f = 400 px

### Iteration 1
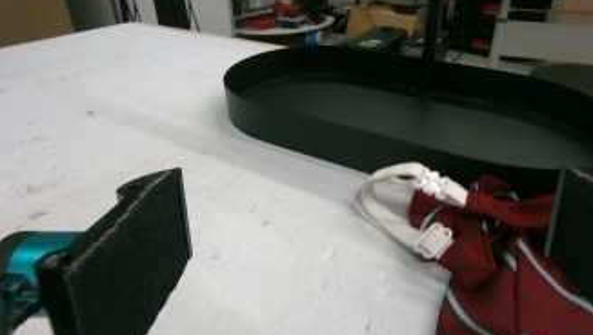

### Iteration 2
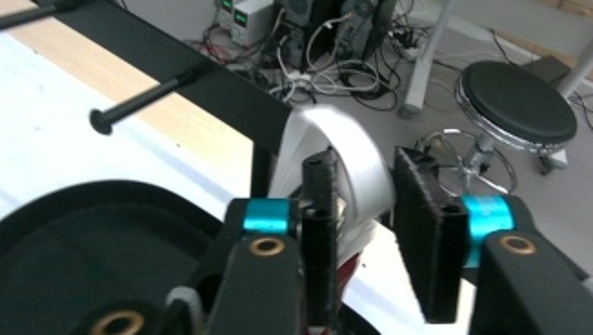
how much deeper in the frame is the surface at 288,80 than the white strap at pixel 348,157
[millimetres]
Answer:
Approximately 1441mm.
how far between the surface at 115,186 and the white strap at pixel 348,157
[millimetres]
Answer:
Approximately 255mm.
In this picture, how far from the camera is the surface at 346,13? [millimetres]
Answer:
Approximately 1623mm.
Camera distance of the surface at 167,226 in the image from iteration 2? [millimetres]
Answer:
Approximately 314mm.
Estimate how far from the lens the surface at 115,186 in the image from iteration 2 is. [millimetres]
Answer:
Approximately 303mm.
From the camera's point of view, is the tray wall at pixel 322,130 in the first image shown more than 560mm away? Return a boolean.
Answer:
False
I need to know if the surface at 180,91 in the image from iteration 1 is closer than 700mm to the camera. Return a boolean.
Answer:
True
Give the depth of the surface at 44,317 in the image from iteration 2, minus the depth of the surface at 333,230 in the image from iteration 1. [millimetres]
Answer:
56mm.
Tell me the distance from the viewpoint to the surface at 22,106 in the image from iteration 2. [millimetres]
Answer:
Approximately 378mm.
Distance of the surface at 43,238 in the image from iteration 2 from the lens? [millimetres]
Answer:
Approximately 293mm.
